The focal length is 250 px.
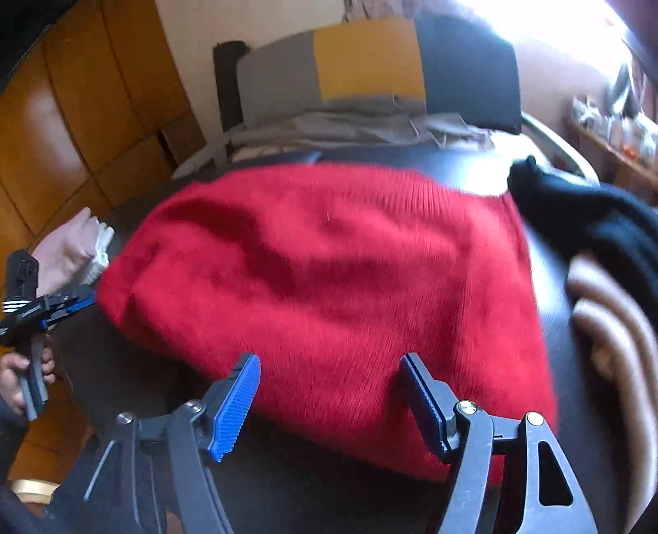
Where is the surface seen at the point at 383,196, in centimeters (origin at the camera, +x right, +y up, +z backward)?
(4.6, 7.6, -20.0)

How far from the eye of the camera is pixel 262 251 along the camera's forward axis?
0.18m

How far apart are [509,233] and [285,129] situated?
794 millimetres

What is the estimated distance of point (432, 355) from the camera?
12.5 centimetres

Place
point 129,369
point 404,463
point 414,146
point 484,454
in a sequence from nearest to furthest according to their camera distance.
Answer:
point 484,454 < point 404,463 < point 129,369 < point 414,146

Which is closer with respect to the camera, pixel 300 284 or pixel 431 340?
pixel 431 340

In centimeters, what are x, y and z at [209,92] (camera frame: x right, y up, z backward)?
(-67.4, 110.3, -100.3)

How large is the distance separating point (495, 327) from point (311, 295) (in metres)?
0.12

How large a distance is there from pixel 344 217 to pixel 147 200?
25.02 inches

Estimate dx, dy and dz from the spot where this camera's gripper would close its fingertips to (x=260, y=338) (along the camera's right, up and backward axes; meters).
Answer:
(-0.041, 0.006, -0.013)

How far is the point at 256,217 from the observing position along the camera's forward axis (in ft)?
0.66

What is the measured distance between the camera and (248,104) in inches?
33.29

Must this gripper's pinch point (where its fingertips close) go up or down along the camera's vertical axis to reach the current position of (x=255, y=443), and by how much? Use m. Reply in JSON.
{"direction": "down", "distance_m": 0.068}

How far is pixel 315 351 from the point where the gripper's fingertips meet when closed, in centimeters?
1.0

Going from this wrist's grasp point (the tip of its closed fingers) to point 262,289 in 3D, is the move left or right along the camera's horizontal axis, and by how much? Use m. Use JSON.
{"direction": "left", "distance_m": 0.047}

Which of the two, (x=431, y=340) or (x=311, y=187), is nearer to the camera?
(x=431, y=340)

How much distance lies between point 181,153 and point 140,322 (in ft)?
4.52

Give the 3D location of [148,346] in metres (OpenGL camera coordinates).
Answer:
(-0.159, -0.053, -0.179)

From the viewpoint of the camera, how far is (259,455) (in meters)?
0.14

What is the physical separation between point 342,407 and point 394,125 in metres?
0.79

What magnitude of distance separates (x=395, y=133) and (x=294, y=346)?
0.70m

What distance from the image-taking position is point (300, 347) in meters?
0.14

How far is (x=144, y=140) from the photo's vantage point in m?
0.86

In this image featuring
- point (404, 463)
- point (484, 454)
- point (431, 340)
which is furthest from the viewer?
point (431, 340)

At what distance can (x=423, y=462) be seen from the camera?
9.4 cm

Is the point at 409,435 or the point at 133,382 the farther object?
the point at 133,382

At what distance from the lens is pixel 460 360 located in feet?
0.37
